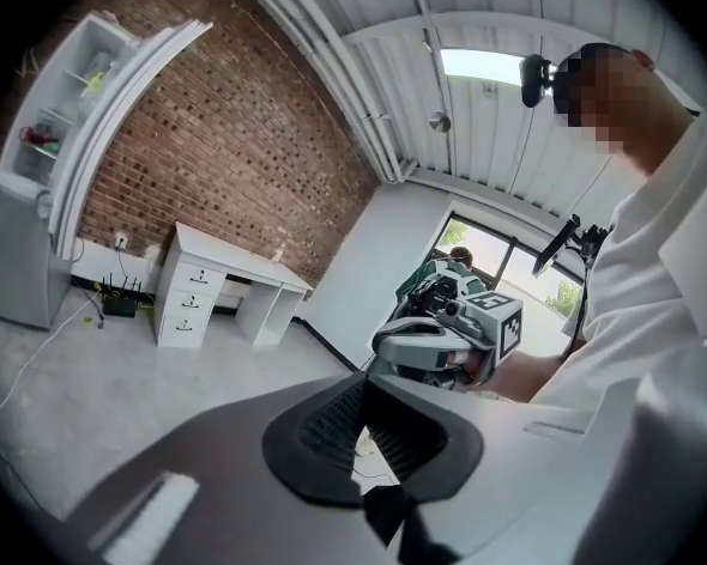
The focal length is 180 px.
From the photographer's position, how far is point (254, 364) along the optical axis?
4.504ft

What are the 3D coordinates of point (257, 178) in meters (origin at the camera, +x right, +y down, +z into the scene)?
(-0.881, -0.945, 1.429)

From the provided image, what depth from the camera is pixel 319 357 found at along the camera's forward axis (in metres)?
2.13

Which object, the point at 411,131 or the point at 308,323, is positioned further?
the point at 308,323

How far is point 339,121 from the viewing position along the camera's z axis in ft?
5.43

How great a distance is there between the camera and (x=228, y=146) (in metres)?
1.10

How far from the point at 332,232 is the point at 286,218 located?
2.432 feet

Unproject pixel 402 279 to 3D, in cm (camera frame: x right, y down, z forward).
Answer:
(61.4, -4.0, 224.3)

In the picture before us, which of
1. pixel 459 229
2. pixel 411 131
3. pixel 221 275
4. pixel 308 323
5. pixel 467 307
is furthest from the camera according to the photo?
pixel 308 323

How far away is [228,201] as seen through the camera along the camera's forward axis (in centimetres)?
134.3

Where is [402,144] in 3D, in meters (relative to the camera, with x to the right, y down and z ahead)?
(0.632, -1.879, 2.065)

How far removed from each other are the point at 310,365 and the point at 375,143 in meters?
2.65

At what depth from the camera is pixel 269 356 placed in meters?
1.59

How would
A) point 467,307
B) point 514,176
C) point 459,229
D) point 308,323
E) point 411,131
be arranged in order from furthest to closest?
point 308,323, point 459,229, point 411,131, point 514,176, point 467,307

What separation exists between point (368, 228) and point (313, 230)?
0.84 metres

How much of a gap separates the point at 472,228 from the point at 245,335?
3.11 m

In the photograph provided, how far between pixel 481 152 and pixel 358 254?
1.99 metres

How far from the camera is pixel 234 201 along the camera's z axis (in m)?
1.38

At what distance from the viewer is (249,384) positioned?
1.15m

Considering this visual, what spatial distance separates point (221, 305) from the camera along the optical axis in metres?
1.66

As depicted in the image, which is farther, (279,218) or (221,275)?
(279,218)

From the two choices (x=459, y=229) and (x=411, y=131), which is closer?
(x=411, y=131)

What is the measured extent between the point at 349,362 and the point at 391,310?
34.91 inches
